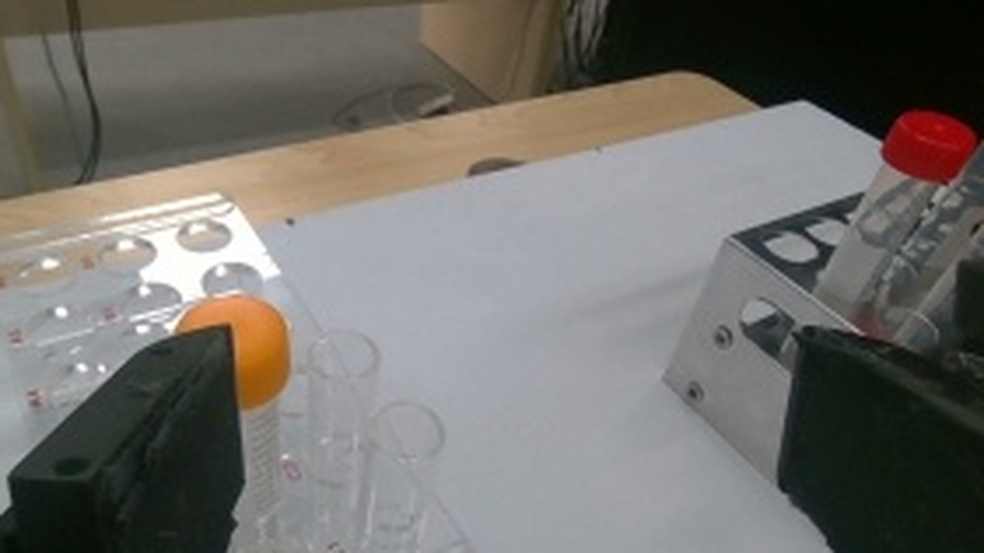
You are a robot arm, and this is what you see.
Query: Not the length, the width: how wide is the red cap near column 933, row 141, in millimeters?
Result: 21 millimeters
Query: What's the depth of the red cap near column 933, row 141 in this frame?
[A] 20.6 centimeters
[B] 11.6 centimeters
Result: A
